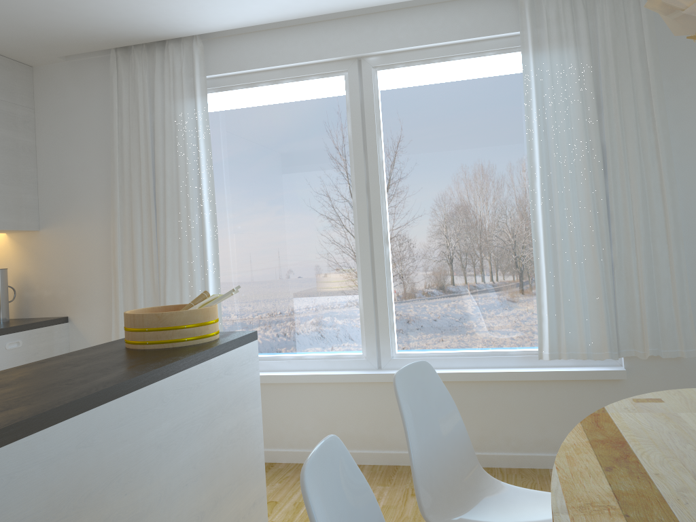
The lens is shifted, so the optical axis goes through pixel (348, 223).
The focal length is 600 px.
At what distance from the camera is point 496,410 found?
3416 mm

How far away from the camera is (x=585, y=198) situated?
3244 mm

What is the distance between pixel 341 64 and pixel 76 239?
2147 millimetres

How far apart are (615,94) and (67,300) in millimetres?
3669

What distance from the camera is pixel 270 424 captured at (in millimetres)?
3732

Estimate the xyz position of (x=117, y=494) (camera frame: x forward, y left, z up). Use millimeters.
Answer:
(1653, 632, -746)

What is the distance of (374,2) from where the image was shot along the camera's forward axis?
3.49 m

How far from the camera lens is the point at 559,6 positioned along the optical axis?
3.33 metres

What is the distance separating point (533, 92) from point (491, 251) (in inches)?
36.9

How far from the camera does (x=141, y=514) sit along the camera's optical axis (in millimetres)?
1748

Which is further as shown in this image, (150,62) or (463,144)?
(150,62)

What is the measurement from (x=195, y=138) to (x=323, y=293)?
1297 mm

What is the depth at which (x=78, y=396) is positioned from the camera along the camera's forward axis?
1.55m

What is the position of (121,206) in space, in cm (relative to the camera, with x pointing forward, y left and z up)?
(396, 149, 11)

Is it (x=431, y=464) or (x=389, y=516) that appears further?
(x=389, y=516)

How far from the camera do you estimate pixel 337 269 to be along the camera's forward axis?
3.75m

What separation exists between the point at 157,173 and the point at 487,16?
2.25 m

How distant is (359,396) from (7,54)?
3.17m

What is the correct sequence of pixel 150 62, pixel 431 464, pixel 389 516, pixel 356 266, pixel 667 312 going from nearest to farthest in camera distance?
pixel 431 464 < pixel 389 516 < pixel 667 312 < pixel 356 266 < pixel 150 62

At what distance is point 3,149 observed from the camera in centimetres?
391

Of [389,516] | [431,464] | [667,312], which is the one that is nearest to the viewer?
[431,464]

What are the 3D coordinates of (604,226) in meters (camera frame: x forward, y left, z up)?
(3.20, -1.37, -0.02)

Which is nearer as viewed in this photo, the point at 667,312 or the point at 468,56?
the point at 667,312
